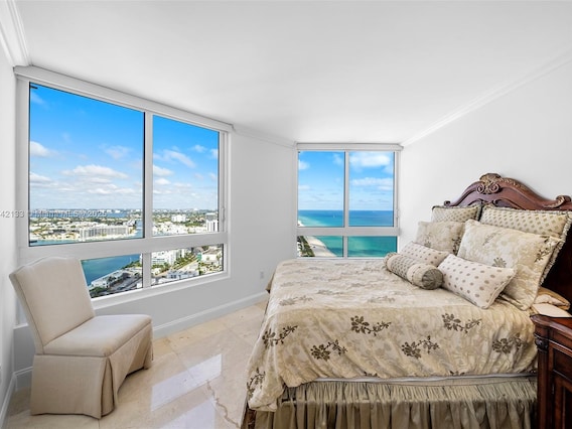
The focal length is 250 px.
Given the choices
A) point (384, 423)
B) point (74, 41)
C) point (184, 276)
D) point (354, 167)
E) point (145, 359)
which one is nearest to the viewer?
point (384, 423)

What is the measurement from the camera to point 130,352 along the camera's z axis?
189 cm

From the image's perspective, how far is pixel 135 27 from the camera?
1.60 metres

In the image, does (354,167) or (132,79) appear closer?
(132,79)

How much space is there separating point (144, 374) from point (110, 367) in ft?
1.65

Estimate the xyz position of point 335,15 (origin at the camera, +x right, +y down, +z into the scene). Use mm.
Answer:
(293, -1148, 1416)

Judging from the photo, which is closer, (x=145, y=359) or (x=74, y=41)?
(x=74, y=41)

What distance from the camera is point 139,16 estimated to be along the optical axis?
151cm

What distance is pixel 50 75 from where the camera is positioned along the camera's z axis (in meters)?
2.14

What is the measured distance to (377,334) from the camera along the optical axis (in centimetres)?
139

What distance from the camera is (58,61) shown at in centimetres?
201

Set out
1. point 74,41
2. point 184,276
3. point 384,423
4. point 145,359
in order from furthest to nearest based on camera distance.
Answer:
point 184,276, point 145,359, point 74,41, point 384,423

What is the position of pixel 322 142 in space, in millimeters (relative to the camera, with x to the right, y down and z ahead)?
(622, -1187, 4060)

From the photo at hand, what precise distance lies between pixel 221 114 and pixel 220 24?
1497 millimetres

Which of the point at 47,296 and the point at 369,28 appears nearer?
the point at 369,28

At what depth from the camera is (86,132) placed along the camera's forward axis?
2455 mm

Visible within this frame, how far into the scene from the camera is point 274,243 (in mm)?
3882

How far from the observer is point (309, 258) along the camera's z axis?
166 inches

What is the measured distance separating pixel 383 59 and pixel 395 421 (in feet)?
7.72

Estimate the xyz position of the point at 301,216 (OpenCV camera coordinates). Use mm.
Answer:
(287, 26, 4272)

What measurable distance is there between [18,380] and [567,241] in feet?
13.4

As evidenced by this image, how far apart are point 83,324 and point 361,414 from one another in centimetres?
204

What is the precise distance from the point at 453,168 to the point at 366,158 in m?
1.62
